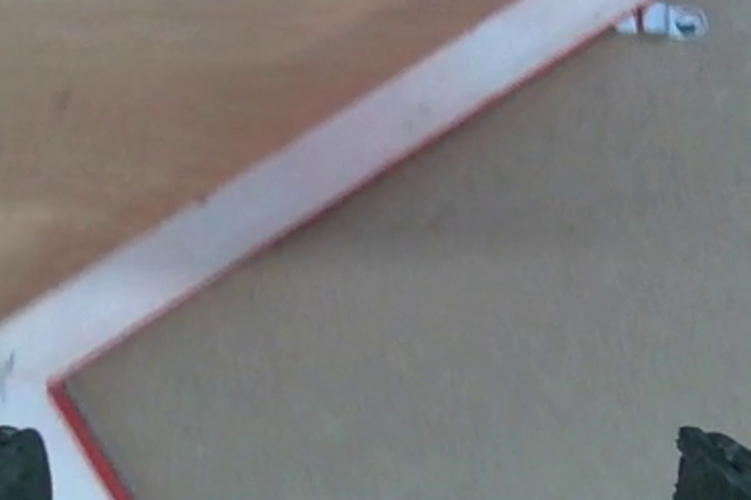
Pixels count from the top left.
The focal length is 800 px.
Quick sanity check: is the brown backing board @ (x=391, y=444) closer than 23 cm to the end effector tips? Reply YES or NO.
YES
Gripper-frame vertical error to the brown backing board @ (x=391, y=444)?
down: 6.0 cm
